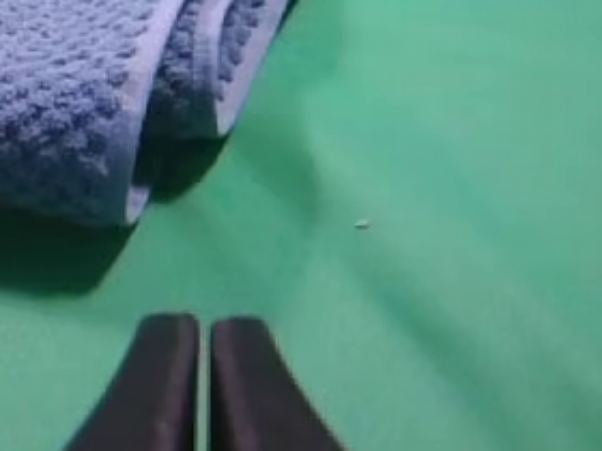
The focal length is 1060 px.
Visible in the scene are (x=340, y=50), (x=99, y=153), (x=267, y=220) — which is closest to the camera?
(x=99, y=153)

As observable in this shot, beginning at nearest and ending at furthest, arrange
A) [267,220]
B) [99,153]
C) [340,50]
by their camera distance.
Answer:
[99,153], [267,220], [340,50]

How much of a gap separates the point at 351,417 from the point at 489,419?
0.033m

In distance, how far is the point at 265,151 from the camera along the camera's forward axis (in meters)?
0.325

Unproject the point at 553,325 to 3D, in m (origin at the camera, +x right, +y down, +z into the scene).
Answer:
(0.066, 0.025, 0.294)

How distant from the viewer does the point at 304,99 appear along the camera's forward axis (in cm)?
34.4

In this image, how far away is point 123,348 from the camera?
0.886 feet

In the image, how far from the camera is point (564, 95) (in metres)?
0.362

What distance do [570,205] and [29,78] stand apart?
163 millimetres

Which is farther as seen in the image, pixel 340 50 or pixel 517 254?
pixel 340 50

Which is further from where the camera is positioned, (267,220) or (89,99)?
(267,220)

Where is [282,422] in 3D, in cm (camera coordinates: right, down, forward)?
(-0.2, 1.7, 9.5)

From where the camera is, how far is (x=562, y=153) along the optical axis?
0.342 m

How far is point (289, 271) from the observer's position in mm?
294

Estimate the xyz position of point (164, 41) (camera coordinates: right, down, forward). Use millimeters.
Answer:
(-37, -50, 287)

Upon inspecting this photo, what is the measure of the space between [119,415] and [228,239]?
20.6 cm

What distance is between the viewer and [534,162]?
33.8cm

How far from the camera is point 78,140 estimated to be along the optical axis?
0.269 meters

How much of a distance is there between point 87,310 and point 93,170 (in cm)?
3.6

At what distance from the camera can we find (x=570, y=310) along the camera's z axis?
298mm

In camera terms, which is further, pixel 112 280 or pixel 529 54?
pixel 529 54

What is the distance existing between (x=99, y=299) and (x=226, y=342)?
0.574 ft

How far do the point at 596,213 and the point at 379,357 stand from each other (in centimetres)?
9.0
